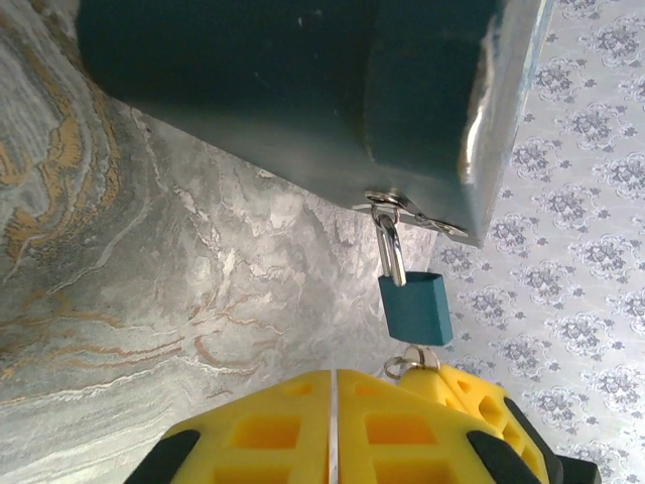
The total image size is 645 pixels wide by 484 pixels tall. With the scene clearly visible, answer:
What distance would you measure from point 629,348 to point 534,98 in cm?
38.1

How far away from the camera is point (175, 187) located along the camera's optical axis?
10.5 centimetres

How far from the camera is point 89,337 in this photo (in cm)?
9.3

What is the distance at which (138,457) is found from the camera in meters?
0.12

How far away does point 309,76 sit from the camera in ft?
0.18

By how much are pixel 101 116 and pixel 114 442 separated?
8.8 cm

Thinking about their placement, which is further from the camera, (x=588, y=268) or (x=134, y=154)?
(x=588, y=268)

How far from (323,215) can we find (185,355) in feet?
0.31

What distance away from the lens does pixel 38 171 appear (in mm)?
74

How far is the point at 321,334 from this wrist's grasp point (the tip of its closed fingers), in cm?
15.1

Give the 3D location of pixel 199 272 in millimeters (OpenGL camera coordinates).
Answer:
(-40, -9, -124)

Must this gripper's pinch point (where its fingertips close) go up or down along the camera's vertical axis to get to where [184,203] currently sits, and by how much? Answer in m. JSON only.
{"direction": "up", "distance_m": 0.046}

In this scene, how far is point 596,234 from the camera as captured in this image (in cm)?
55.8

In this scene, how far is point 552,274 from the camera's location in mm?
581

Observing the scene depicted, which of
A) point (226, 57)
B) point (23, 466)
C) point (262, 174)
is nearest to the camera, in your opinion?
point (226, 57)

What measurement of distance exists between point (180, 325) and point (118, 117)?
0.06m

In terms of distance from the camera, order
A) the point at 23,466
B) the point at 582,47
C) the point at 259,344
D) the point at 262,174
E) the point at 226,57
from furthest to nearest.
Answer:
the point at 582,47, the point at 259,344, the point at 262,174, the point at 23,466, the point at 226,57

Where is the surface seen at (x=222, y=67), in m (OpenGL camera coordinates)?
(-0.016, 0.027, -0.061)

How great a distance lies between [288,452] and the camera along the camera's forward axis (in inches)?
2.27

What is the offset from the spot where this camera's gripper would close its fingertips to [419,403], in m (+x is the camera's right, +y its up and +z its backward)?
(0.016, 0.006, 0.021)

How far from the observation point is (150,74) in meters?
0.07

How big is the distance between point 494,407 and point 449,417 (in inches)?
4.13

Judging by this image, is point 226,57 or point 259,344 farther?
point 259,344

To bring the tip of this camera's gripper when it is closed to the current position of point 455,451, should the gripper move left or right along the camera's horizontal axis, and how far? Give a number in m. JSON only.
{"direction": "right", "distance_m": 0.017}

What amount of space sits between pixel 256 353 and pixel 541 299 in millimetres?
546

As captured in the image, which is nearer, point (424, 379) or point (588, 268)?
point (424, 379)

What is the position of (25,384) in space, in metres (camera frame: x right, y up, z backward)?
(-0.064, -0.030, -0.082)
